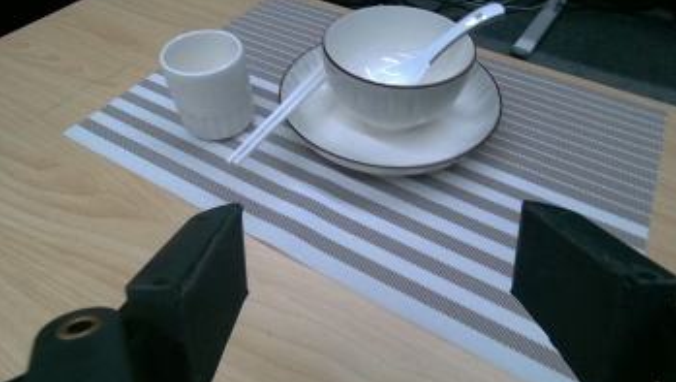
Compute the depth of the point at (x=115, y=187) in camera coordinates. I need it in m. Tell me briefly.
The depth of the point at (x=115, y=187) is 0.327 meters.

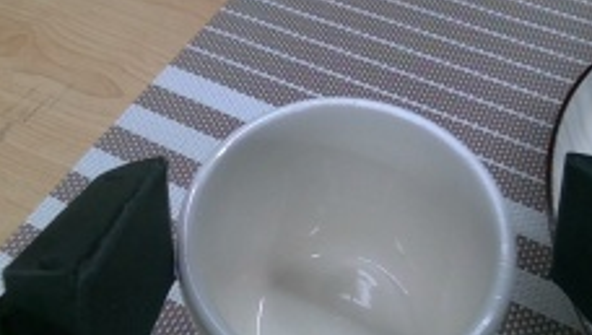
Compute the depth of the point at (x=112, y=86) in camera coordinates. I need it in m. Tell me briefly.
The depth of the point at (x=112, y=86) is 0.219 meters.

